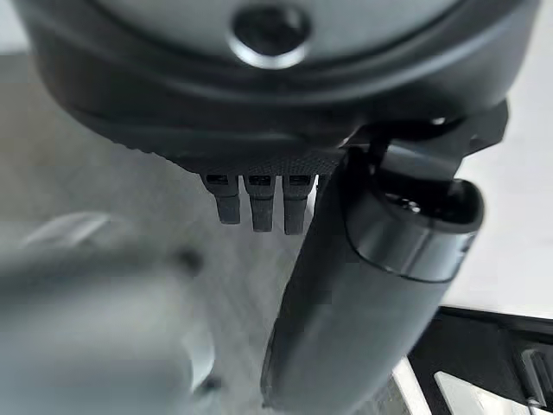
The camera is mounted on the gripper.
depth check: the spot at pixel (236, 401) vs the spot at pixel (300, 397), which is farther
=> the spot at pixel (236, 401)
Please compute the straight-line distance between the spot at pixel (135, 384) and the spot at pixel (195, 259). Use cm.
=> approx. 43.9 cm
distance from camera to the spot at pixel (98, 311)? Use cm.
=> approx. 15.6 cm
what is distance of the spot at pixel (195, 259) to the camera
Use cm.
=> approx. 57.5 cm
I'd like to know how much farther the spot at pixel (186, 166) is than the spot at pixel (341, 131) from where the camera is. Use cm.
=> approx. 2.2 cm
